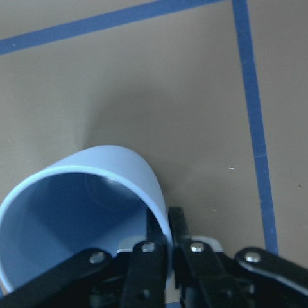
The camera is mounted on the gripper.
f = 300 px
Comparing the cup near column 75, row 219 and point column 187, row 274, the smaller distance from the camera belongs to point column 187, row 274.
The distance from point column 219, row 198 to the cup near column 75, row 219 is 11.0cm.
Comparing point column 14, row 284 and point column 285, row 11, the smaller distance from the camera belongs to point column 14, row 284.
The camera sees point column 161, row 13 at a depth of 20.5cm.
